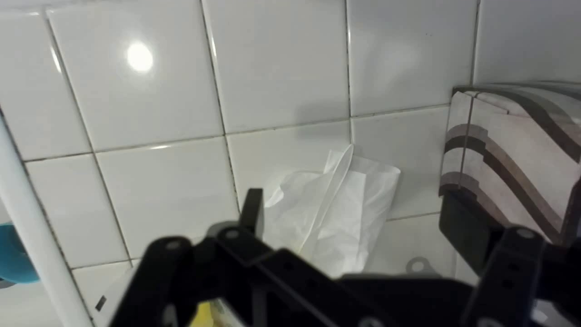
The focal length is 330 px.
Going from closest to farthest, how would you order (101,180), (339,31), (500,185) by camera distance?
(500,185) < (339,31) < (101,180)

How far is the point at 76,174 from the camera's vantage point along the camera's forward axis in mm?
284

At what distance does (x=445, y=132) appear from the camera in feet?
1.025

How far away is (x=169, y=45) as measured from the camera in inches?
10.11

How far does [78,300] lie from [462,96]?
407 millimetres

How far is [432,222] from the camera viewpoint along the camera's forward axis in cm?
34.9

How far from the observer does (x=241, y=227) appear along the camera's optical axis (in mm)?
121

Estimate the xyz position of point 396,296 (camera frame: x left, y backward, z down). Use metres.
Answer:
(-0.028, -0.089, 0.035)

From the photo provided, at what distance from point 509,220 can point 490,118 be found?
75mm

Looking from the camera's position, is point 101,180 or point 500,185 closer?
point 500,185

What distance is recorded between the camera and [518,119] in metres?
0.221

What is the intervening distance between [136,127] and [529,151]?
28.9 centimetres

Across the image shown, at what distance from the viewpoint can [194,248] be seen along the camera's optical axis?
11.4cm

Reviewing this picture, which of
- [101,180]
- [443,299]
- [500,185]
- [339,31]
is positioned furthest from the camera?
[101,180]

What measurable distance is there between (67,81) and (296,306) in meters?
0.267

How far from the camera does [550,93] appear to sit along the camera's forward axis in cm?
23.7

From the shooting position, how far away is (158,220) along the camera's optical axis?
30.9 centimetres

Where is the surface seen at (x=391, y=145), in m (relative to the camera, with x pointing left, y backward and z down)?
(-0.092, -0.310, -0.018)

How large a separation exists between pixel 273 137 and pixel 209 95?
0.064 meters

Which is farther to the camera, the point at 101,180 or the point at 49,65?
the point at 101,180

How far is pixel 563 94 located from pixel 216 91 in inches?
10.09

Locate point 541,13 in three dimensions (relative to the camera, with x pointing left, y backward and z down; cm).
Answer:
(-21.3, -28.4, -12.8)

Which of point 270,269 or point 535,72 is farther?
point 535,72
